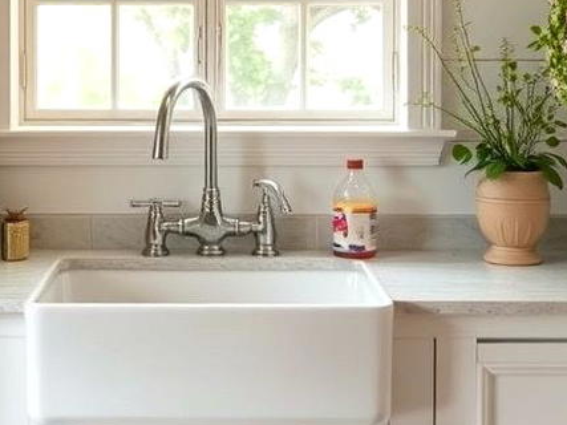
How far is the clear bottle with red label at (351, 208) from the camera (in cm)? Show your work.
Edge pixels: (354, 158), (354, 259)
Actual span ≈ 23.6 cm
Span in pixels = 259 − 158 = 101 px
Focal length ≈ 1290 px
Depth = focal length × actual span / span in pixels = 1290 × 23.6 / 101 = 301.4 cm
